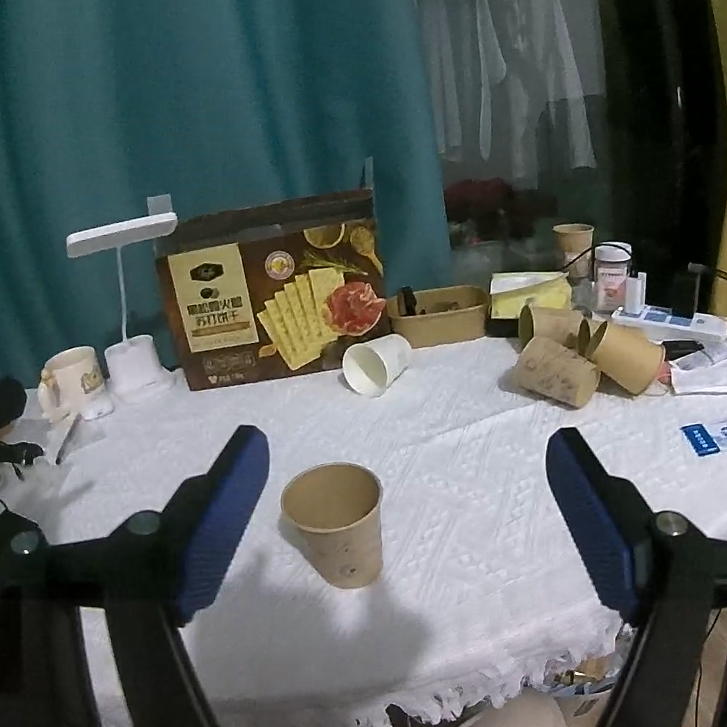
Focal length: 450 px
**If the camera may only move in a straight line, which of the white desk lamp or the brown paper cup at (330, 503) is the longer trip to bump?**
The white desk lamp

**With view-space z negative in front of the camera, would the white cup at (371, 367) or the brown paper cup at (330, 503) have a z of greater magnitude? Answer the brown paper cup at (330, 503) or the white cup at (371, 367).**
The white cup

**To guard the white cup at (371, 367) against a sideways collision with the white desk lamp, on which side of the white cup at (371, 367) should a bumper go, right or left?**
Left

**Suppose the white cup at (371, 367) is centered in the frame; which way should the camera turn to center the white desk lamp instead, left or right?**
Left

